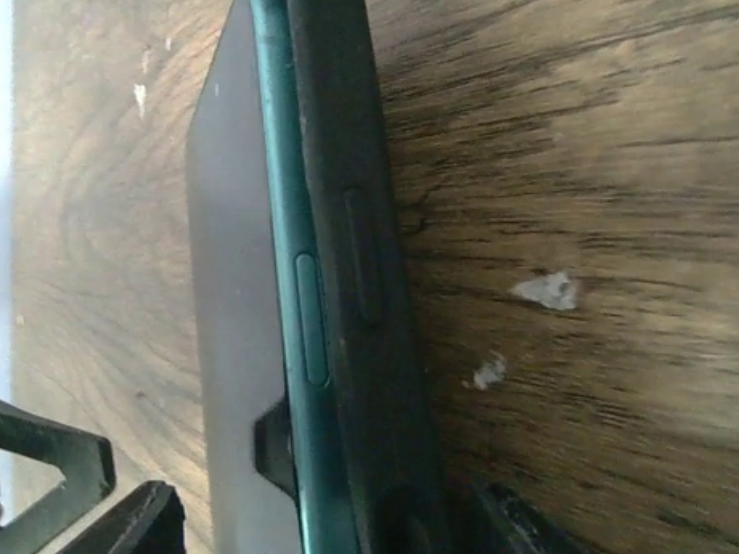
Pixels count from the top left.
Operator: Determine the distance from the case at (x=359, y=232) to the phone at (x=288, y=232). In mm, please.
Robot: 9 mm.
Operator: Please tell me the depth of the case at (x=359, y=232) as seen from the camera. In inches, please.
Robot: 3.1 in.
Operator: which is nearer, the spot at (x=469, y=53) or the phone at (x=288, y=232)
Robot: The phone at (x=288, y=232).
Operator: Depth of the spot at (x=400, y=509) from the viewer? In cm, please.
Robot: 6.9 cm.
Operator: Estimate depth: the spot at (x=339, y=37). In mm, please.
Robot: 86 mm.
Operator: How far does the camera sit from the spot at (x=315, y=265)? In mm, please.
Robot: 79 mm.
